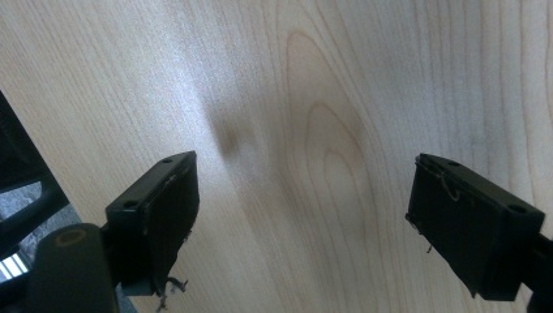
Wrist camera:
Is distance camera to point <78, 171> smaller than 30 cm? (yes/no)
Yes.

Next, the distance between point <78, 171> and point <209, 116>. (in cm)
7

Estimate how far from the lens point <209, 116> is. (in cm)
12

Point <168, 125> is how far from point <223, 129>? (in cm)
2

